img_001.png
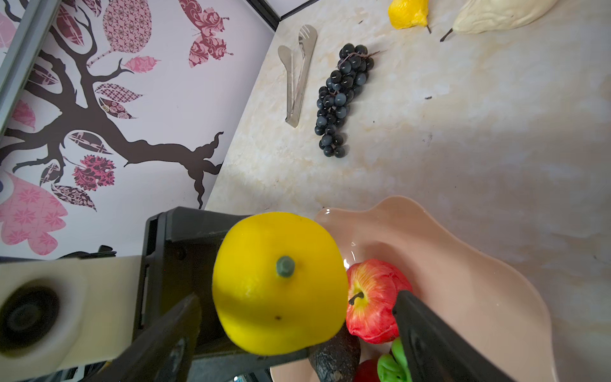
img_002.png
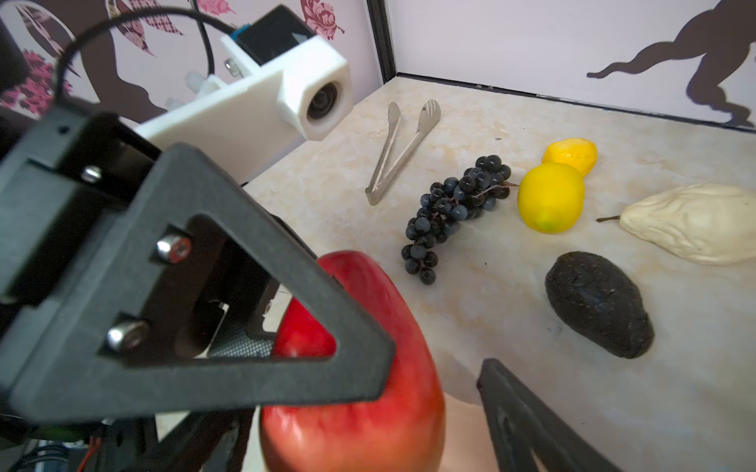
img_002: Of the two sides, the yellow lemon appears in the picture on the right.
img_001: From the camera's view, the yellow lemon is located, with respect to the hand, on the right.
